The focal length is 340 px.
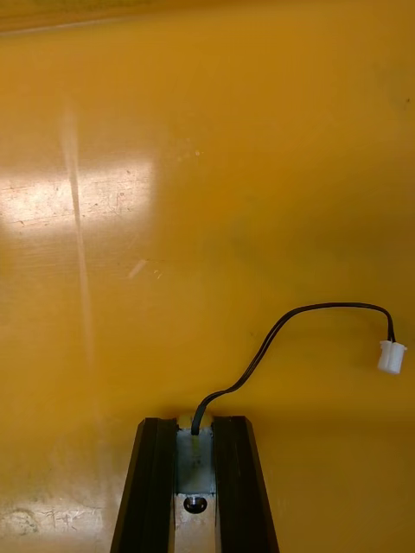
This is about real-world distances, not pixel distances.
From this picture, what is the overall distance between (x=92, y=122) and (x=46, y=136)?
1.4 cm

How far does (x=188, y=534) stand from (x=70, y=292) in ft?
0.282

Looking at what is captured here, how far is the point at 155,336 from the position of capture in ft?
0.338

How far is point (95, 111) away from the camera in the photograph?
0.098 meters

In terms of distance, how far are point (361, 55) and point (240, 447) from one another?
0.112 m

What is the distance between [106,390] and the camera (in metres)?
0.105

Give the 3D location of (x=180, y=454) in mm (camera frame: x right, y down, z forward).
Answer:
(-5, 52, 95)

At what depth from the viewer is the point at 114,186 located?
0.100 m

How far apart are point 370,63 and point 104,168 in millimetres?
81

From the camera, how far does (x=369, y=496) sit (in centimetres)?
10.4

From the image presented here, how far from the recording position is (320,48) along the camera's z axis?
3.71 inches

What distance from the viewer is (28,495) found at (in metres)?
0.109

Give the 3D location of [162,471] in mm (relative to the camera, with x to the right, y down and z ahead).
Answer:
(-9, 49, 81)

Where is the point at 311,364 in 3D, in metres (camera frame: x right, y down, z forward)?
(0.034, 0.029, 0.102)

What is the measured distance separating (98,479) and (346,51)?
14.9cm

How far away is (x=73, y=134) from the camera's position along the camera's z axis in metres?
0.099

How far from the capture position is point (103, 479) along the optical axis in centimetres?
10.8

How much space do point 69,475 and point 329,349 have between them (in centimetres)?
9.1
